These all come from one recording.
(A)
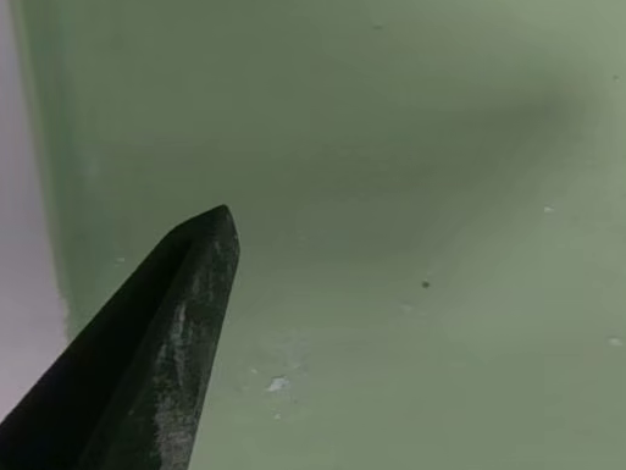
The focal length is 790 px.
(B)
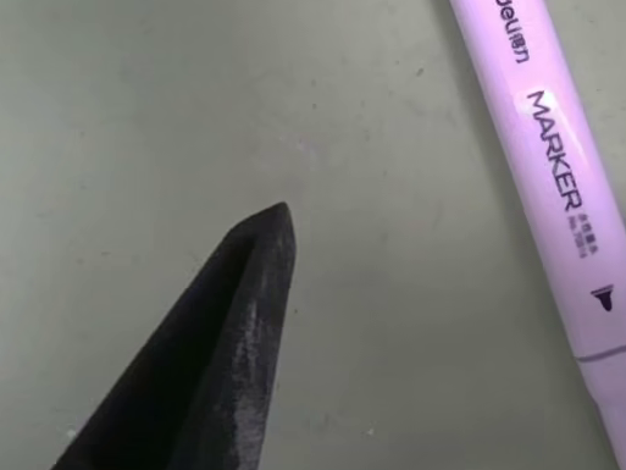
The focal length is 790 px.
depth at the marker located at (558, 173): 12.9 cm.
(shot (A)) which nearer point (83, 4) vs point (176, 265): Point (176, 265).
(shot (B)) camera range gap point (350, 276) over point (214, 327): 5.7 cm.
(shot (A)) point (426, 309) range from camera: 20.2 cm.
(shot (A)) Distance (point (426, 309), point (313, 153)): 4.9 cm.
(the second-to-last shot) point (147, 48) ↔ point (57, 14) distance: 2.3 cm.
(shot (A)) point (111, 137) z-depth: 21.1 cm.
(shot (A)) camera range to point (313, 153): 20.2 cm.
